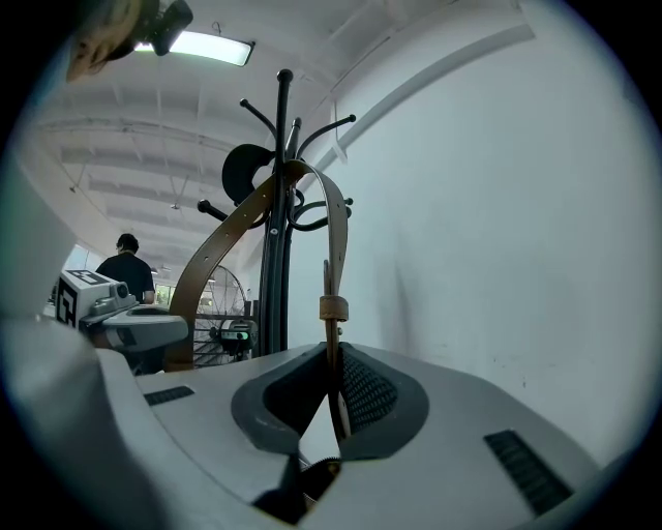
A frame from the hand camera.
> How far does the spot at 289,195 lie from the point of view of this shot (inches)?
10.4 in
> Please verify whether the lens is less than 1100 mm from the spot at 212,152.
No
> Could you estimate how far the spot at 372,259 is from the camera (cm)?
55.8 cm
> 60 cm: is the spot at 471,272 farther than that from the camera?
No
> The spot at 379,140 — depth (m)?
0.621 m
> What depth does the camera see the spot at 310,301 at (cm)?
86.7 cm
